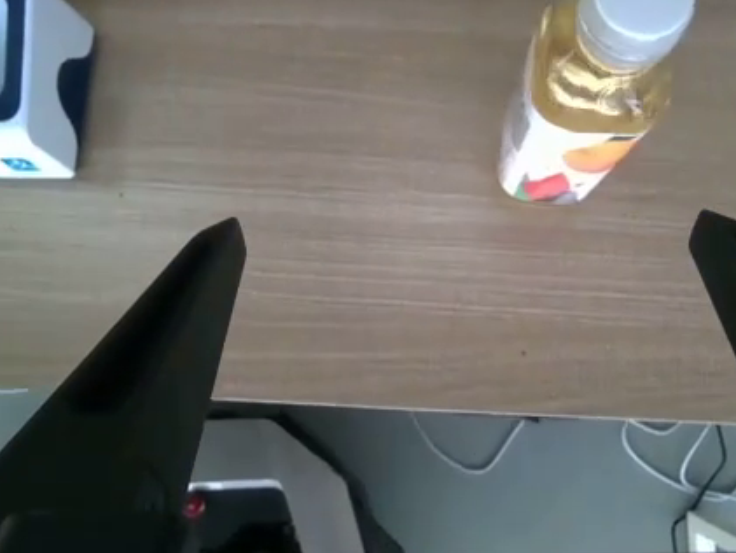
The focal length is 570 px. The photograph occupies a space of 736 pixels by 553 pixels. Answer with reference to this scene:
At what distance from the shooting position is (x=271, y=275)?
0.38 meters

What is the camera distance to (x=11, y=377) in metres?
0.38

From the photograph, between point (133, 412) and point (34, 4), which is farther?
point (34, 4)

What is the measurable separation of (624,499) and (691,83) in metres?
0.83

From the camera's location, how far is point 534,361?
1.179ft

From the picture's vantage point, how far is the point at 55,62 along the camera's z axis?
375mm

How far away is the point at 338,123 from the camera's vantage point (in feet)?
1.30

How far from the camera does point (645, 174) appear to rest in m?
0.38

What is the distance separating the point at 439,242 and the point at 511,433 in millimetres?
747

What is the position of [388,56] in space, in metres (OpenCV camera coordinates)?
(0.016, -0.157, 0.404)

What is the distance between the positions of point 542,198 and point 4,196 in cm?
36.1

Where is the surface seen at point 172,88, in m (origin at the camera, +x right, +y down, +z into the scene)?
(-0.137, -0.133, 0.411)

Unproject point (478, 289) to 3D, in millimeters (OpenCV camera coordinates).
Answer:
(73, 8, 370)

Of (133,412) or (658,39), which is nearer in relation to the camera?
(133,412)

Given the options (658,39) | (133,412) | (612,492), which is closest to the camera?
(133,412)

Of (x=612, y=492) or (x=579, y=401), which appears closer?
(x=579, y=401)

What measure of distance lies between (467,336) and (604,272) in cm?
10.1

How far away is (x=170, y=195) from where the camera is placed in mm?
397

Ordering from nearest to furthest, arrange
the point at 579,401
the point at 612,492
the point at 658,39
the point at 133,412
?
the point at 133,412 → the point at 658,39 → the point at 579,401 → the point at 612,492

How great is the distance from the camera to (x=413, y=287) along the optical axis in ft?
1.22

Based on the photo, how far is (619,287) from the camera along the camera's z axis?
36.4 cm

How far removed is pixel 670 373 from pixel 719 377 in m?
0.03

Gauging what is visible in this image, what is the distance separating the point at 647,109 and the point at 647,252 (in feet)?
0.47
